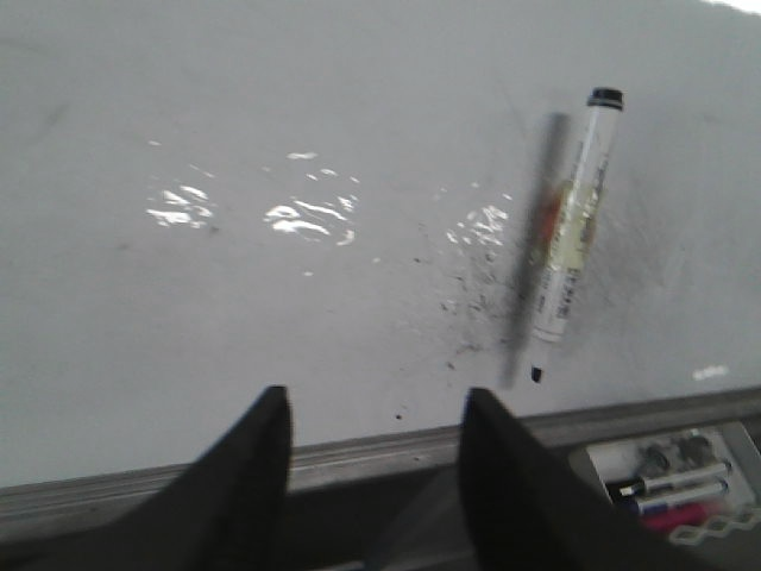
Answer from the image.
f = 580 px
(1) What three-part shift, in the hand's frame, reaches the marker near (583, 190)? Reply in plain English.
Solution: Measured from the fingertips in the gripper frame, the marker near (583, 190) lies 0.094 m to the right, 0.009 m up and 0.161 m forward.
